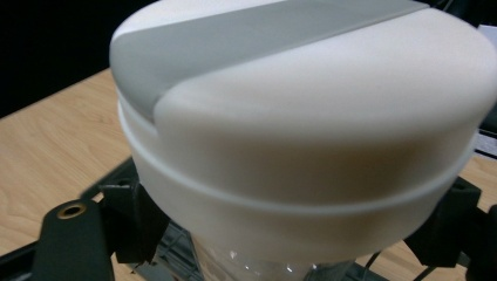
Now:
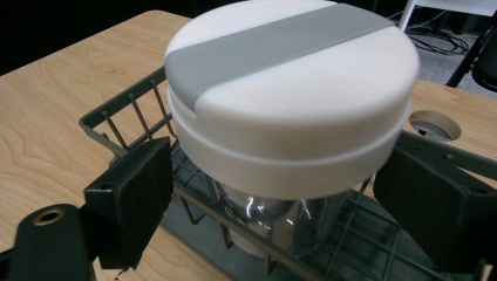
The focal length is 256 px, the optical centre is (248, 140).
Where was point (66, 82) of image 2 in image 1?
[53, 132]
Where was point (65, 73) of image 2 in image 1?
[52, 122]
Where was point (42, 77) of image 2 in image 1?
[29, 128]
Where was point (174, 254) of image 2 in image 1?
out of view
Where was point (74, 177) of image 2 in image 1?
hidden
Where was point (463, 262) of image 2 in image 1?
out of view
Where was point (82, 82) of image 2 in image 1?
[69, 132]
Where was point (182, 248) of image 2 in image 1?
out of view
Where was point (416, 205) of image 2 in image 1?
on the gripper
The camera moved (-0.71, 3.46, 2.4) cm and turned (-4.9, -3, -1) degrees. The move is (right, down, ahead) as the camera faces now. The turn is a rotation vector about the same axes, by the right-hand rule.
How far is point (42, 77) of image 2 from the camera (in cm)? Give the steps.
Match in image 1: (29, 128)
Lens distortion: small
Without the rotation = (29, 128) rotated by (4.9, 3, 1) degrees = (50, 103)
Disparity in y = 103 − 77 = 26 px
Pixels from centre = 103 − 140 = -37 px
Depth = (focal length × move down − pixels from centre × move ahead) ÷ disparity = (256 × 3.46 − (-37) × 2.4) ÷ 26 = (885.76 − (-88.8)) ÷ 26 = 974.56 ÷ 26 = 37.5 cm
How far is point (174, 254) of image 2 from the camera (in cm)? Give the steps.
Match in image 1: out of view, so can't triangulate
Estimated depth ≈ 19.3 cm
